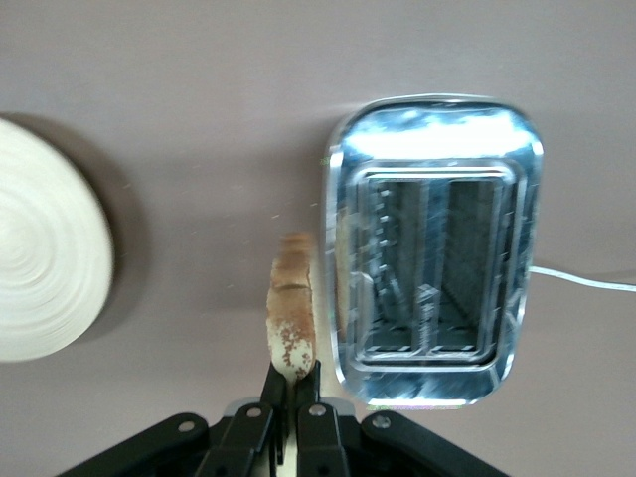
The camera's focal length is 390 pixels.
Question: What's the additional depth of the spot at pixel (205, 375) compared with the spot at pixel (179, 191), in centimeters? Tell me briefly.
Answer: Roughly 7.1 centimetres.

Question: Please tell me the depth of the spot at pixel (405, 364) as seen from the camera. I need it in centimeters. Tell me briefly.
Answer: 31.1 centimetres, roughly.

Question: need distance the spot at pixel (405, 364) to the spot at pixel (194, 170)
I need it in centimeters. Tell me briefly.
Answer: ~31.7 centimetres

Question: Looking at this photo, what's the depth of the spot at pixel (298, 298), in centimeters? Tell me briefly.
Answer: 16.2 centimetres, roughly.

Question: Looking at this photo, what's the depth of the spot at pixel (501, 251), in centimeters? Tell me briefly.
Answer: 28.8 centimetres from the camera.

